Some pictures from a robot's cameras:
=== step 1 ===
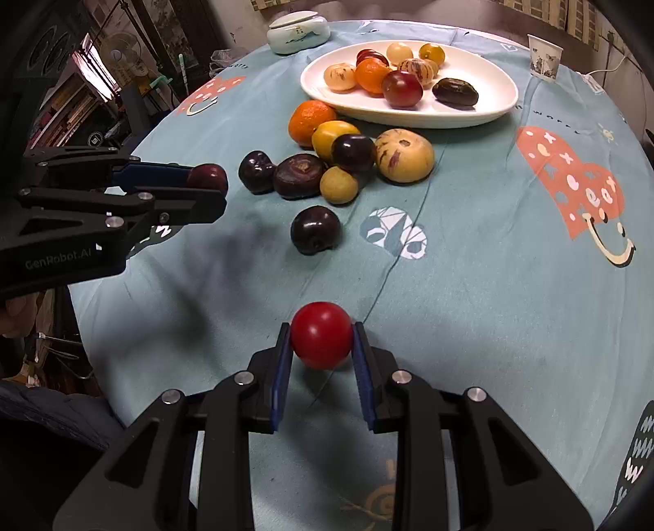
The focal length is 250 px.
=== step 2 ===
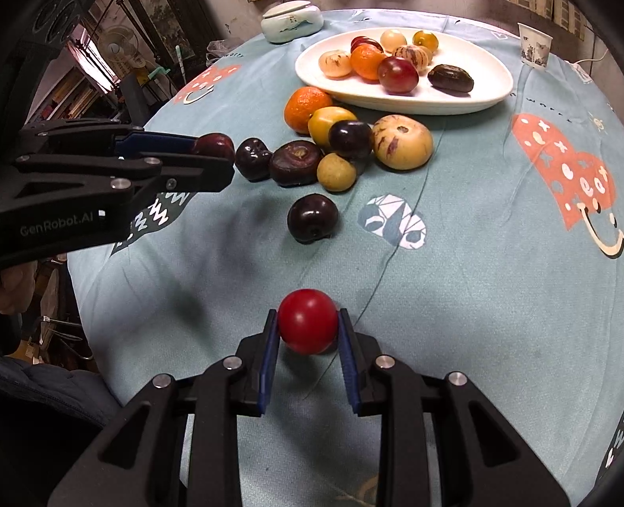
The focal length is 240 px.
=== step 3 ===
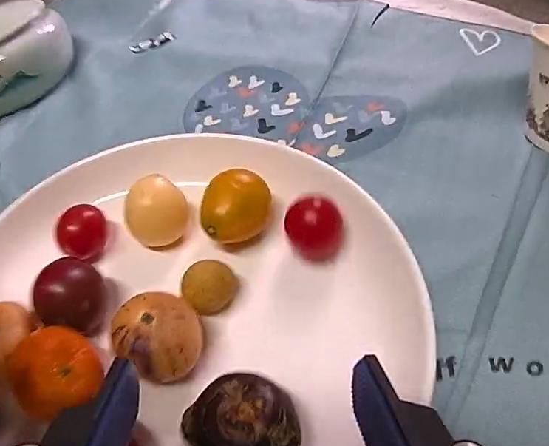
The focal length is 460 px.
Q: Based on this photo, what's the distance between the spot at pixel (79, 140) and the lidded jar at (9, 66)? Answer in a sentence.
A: I get 0.112 m.
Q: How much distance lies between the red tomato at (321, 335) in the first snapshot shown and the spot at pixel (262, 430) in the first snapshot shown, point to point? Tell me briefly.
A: About 0.048 m apart.
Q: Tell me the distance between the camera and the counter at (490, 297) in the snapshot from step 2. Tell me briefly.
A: Maybe 0.113 m.
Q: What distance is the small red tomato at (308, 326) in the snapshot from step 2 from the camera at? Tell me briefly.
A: 0.102 m or so.
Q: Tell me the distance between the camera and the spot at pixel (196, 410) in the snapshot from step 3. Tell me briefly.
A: Roughly 0.168 m.
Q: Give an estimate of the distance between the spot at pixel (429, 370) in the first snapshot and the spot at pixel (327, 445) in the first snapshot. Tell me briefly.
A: ~0.070 m
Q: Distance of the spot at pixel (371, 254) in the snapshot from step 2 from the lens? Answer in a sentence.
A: The camera is 0.144 m from the spot at pixel (371, 254) in the snapshot from step 2.
